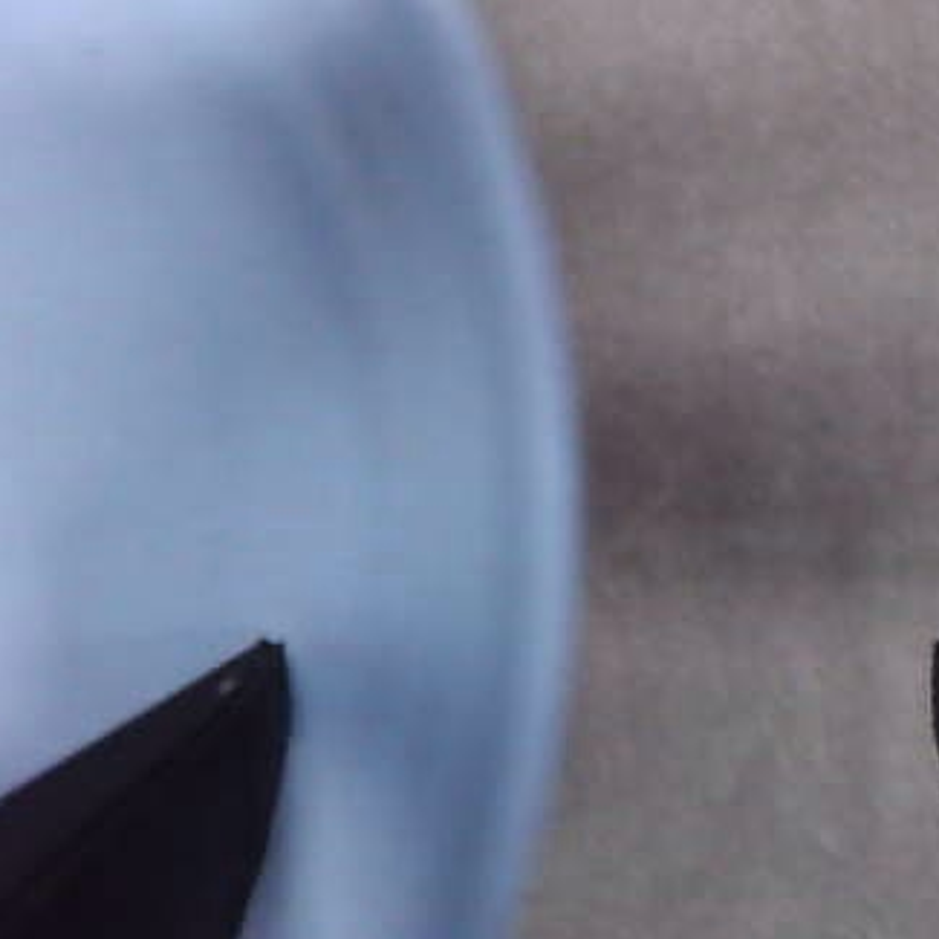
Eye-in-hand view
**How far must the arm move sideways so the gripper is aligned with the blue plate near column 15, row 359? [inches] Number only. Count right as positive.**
-2.9

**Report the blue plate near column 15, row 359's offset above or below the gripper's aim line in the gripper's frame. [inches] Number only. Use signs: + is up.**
0.8

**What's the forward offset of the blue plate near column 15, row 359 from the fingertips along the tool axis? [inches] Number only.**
1.6

